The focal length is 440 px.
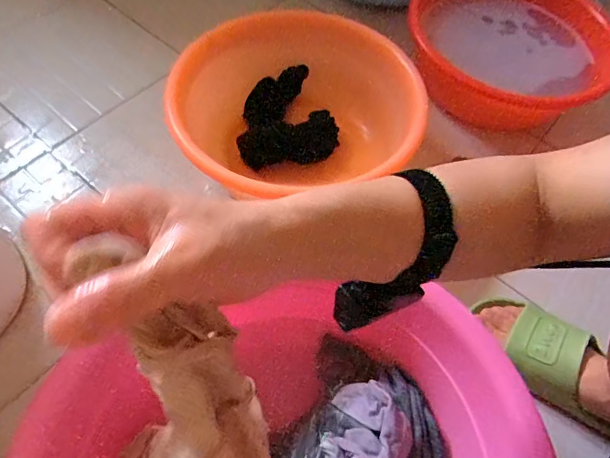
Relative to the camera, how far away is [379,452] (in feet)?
1.447

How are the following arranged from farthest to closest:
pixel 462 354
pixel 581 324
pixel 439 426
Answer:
pixel 581 324 > pixel 439 426 > pixel 462 354

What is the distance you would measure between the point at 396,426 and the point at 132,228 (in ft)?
1.263

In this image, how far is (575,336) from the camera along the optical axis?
56.2 centimetres

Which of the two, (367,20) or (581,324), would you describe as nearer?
(581,324)

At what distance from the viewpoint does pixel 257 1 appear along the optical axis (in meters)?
1.070

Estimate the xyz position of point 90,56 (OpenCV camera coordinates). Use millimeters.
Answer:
(-410, -330, 844)

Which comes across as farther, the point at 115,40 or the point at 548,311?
the point at 115,40

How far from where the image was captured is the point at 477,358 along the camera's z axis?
429 mm

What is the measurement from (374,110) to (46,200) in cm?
54.0

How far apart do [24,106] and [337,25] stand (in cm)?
55.5

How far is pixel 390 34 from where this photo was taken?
1.018 meters

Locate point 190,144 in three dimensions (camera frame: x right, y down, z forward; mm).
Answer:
(-149, -110, 575)

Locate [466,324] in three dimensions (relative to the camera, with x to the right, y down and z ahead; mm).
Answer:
(162, 95, 444)

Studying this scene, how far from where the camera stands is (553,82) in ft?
3.062

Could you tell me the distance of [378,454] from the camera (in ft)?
1.458

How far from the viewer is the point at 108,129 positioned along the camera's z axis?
75.7 cm

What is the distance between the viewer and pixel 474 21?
33.52 inches

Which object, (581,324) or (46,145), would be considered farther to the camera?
(46,145)

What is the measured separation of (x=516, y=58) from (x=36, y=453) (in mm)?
982

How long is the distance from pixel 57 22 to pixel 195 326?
0.922m

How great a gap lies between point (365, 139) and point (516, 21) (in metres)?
0.392

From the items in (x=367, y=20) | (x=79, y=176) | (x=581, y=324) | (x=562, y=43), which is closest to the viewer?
(x=581, y=324)
